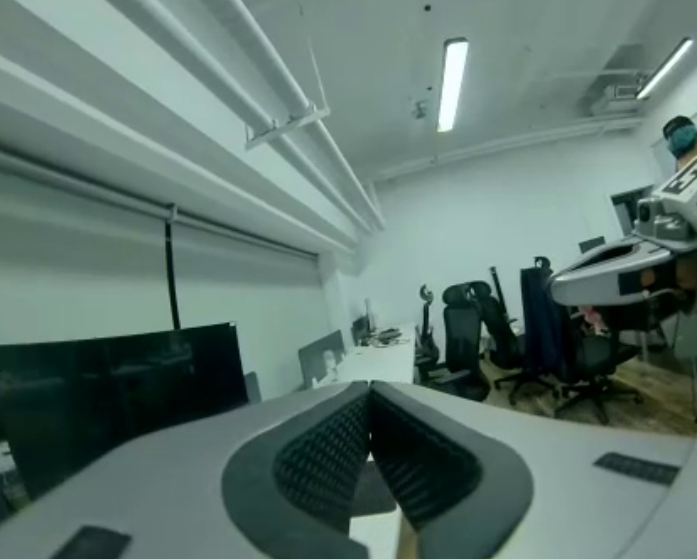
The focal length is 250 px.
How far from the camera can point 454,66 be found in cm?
154.3

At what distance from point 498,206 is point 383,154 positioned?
1786mm

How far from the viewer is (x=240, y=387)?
744mm

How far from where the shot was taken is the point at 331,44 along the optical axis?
65.71 inches

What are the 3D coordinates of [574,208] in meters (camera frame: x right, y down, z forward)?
(3.121, -0.920, 2.684)

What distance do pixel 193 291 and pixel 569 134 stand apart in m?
4.64

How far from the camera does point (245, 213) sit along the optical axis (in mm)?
1374

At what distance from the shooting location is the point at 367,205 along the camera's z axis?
2.23 meters

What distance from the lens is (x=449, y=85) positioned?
1763mm

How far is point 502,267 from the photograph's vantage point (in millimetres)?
2944

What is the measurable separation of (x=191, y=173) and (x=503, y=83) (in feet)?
11.27

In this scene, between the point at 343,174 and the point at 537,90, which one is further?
the point at 537,90

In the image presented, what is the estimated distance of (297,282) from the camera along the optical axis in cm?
223.2

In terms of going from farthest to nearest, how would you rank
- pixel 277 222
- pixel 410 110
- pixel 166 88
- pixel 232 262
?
pixel 410 110
pixel 277 222
pixel 232 262
pixel 166 88

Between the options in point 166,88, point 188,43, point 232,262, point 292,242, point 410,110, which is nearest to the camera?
point 188,43

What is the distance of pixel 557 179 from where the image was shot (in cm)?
275.6

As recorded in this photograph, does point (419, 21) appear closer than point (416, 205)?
Yes

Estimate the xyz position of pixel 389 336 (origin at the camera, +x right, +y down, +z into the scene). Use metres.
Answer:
(0.418, 0.604, 2.620)

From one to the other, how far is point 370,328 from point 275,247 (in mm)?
1502

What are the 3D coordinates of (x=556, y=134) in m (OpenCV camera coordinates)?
(2.899, -1.983, 2.567)

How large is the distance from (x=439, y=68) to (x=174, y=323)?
3.11m

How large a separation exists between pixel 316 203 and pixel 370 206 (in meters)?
0.50
